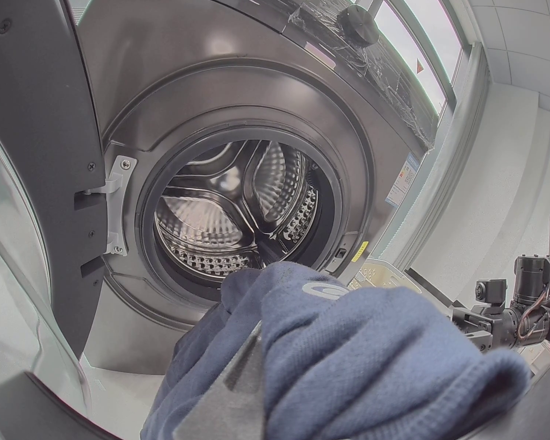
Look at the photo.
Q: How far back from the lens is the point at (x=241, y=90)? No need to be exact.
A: 0.18m
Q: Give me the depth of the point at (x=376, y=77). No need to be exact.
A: 0.20m
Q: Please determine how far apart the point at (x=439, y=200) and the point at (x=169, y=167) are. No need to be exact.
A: 2.23m
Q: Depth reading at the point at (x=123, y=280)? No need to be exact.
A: 0.23m
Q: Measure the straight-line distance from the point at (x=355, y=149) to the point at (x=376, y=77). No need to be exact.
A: 0.11m
